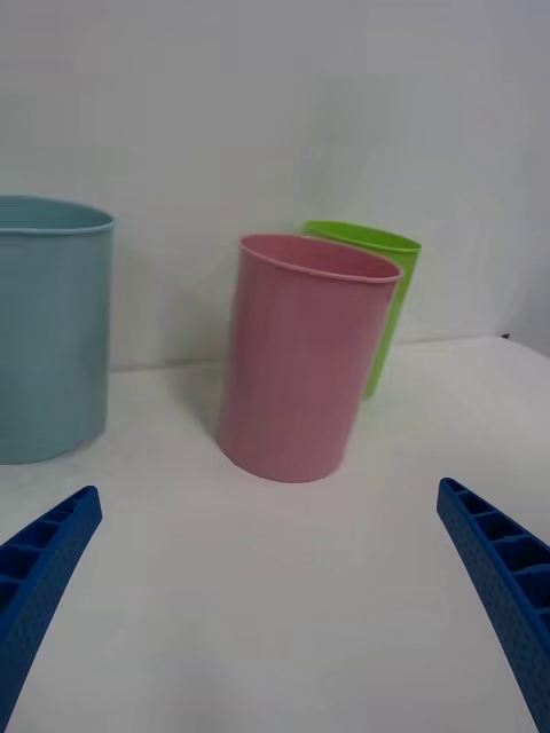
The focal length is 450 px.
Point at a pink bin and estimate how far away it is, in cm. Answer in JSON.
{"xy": [305, 359], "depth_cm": 39.7}
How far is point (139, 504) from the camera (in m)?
0.40
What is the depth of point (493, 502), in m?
0.47
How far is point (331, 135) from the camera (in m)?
0.60
